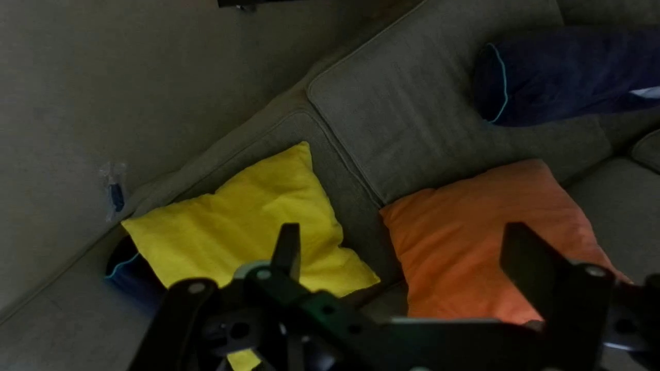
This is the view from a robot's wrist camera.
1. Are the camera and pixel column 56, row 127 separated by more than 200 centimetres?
No
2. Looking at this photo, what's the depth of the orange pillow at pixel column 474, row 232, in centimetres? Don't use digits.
Seventy-six centimetres
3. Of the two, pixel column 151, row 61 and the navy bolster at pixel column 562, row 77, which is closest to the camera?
The navy bolster at pixel column 562, row 77
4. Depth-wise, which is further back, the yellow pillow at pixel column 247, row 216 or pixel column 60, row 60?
Pixel column 60, row 60
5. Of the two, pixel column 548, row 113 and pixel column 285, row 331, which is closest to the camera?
Pixel column 285, row 331
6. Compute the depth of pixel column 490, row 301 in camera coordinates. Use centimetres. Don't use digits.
Seventy centimetres
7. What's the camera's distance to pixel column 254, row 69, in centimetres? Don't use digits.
One hundred thirty-three centimetres
